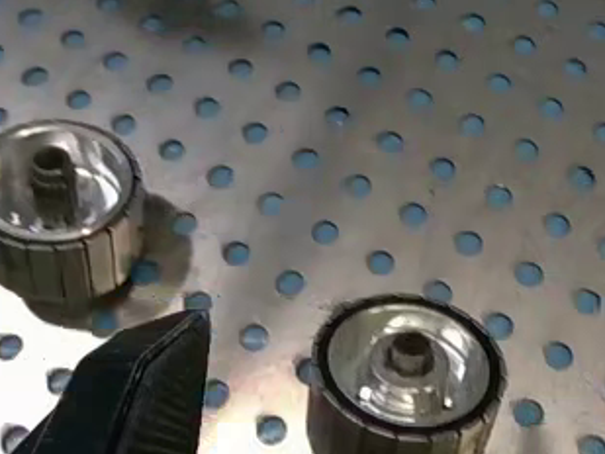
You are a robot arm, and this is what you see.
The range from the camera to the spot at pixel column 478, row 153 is 193mm.
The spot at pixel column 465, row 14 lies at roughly 216mm from the camera.
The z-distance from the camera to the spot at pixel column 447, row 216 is 186mm.
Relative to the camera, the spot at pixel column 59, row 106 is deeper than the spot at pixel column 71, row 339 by 31mm.
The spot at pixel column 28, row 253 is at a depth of 160mm.
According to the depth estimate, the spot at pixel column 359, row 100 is 202mm from the camera.
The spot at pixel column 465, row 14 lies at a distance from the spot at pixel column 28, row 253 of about 133mm.
